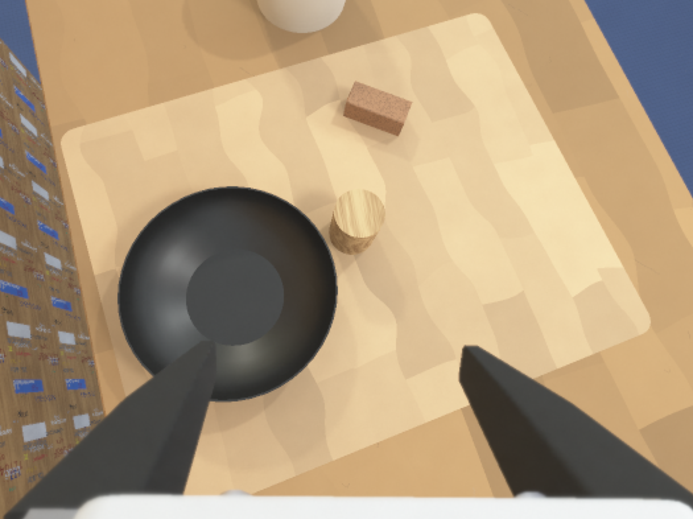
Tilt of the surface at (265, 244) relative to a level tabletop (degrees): 26°
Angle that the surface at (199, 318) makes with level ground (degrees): 0°
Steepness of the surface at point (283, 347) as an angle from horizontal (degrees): 31°
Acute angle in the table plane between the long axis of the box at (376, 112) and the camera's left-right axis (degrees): 20°
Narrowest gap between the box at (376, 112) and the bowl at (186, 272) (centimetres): 11 centimeters
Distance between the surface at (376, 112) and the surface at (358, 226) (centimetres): 11 centimeters
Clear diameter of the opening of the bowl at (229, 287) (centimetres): 15 centimeters
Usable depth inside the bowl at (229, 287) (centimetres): 4 centimeters
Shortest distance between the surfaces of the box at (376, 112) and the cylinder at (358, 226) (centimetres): 8 centimeters
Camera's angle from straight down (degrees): 16°
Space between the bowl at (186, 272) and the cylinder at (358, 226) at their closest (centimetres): 1 centimeter
